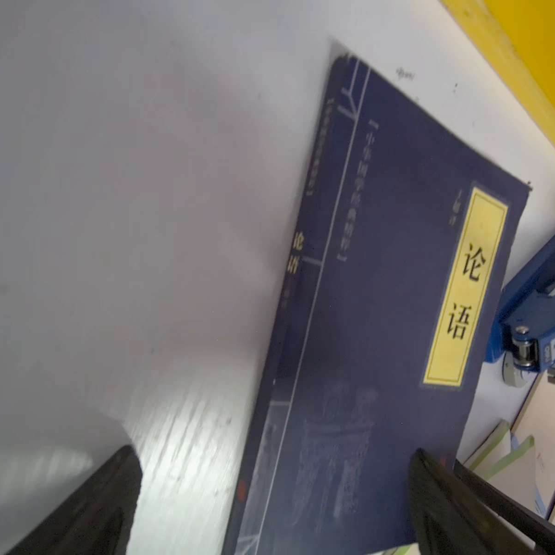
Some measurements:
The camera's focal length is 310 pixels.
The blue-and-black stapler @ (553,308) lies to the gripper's right.
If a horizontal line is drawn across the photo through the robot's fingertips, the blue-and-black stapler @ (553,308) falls above it.
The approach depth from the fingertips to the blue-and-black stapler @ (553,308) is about 9.7 cm.
